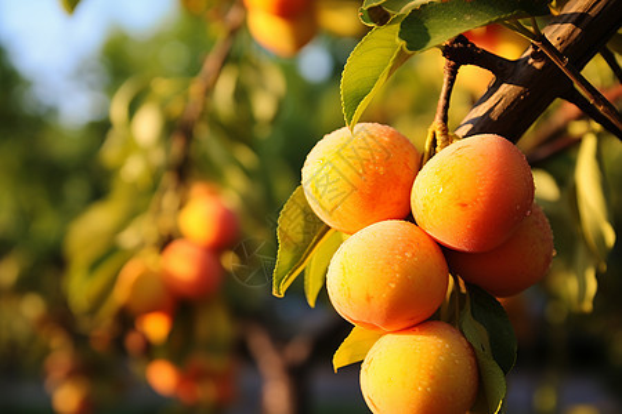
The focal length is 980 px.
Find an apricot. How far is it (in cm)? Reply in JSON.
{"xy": [387, 276], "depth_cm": 38.5}
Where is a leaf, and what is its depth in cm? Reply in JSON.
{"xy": [593, 199], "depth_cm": 52.5}
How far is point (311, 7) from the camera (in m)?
0.782
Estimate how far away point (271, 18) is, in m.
0.745
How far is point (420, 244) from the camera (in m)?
0.389
